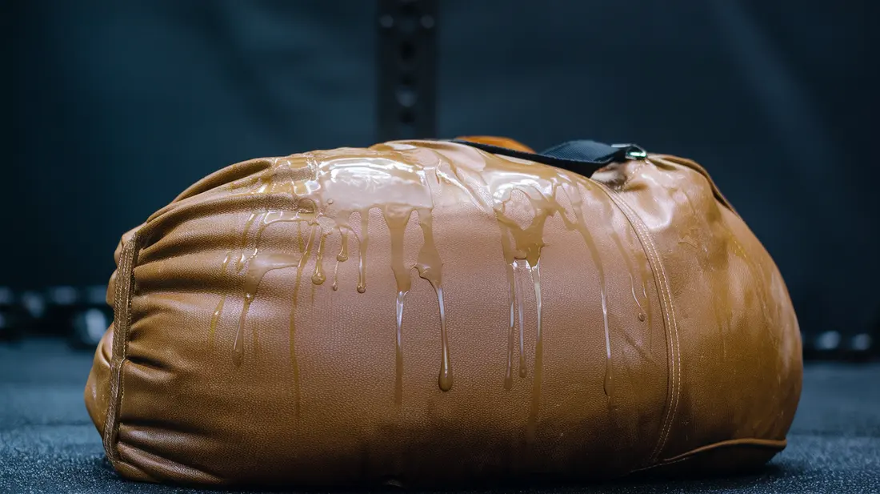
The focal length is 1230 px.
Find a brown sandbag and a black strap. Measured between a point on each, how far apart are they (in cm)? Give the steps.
Brown sandbag: at (445, 325), depth: about 94.1 cm
Black strap: at (570, 155), depth: about 109.1 cm
Gap across the image: about 18.0 cm
Depth gap = 109.1 - 94.1 = 15.0 cm
Straight-line distance = sqrt(gap across the image^2 + depth gap^2) = sqrt(18.0^2 + 15.0^2) = 23.4 cm
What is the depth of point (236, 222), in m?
0.972
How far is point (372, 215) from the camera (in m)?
0.966
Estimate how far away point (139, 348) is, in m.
0.972
